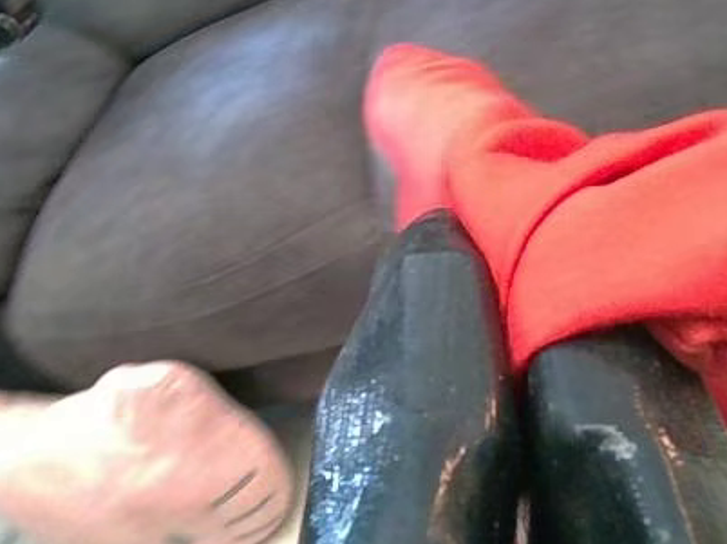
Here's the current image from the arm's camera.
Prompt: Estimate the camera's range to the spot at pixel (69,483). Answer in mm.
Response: Roughly 922mm.

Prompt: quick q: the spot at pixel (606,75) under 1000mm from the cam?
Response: Yes

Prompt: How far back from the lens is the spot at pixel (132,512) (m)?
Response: 0.922m, roughly.

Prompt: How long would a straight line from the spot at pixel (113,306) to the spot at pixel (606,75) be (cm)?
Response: I get 58.3cm.

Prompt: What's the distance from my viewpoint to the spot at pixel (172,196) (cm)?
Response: Close to 84.0cm.

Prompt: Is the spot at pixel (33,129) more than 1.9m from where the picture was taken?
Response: No

